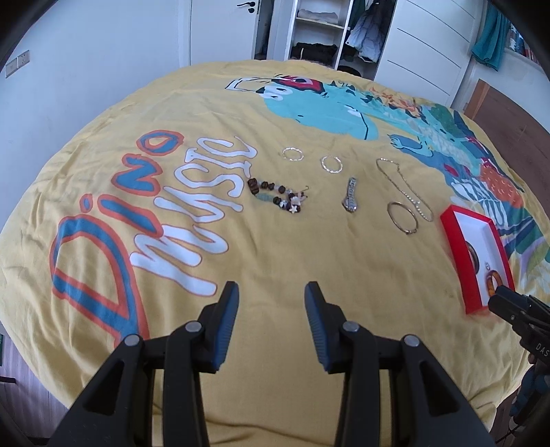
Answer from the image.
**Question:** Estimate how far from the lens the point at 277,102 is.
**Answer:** about 490 millimeters

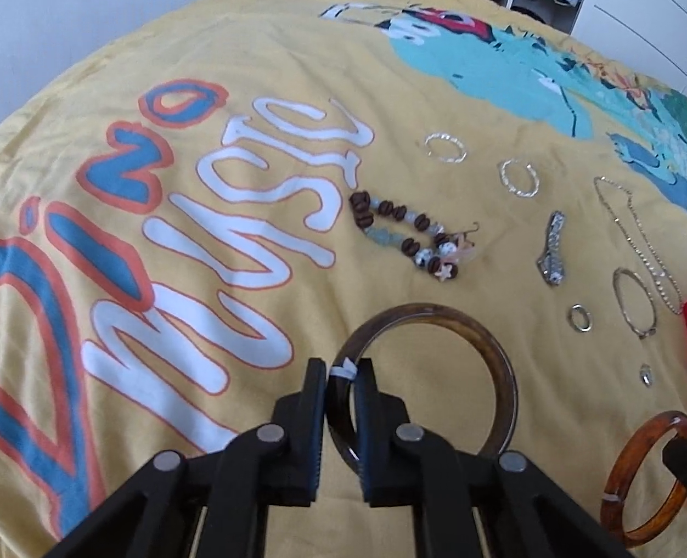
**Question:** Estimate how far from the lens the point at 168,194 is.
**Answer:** about 203 millimeters

